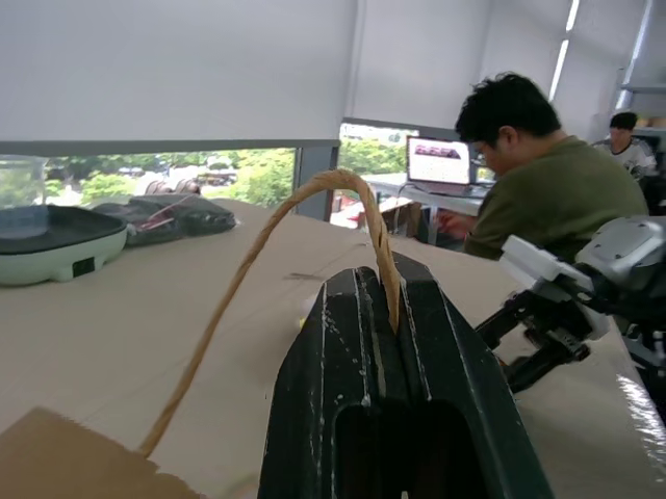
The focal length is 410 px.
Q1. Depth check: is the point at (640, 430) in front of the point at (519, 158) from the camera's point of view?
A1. yes

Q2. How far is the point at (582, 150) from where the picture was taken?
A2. approximately 90.9 centimeters

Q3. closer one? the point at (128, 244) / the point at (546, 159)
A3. the point at (128, 244)

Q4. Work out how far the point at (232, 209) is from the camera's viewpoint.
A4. approximately 85.4 centimeters

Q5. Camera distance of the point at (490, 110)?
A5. approximately 96.3 centimeters

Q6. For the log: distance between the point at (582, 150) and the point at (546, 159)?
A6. approximately 8.3 centimeters

